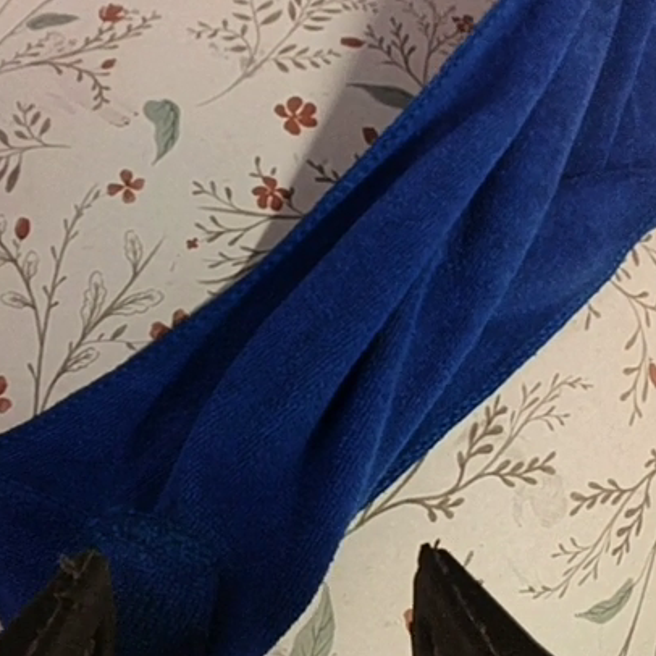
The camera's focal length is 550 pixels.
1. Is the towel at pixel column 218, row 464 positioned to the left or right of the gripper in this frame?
Left.
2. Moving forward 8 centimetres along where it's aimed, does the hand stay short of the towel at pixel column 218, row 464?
No.
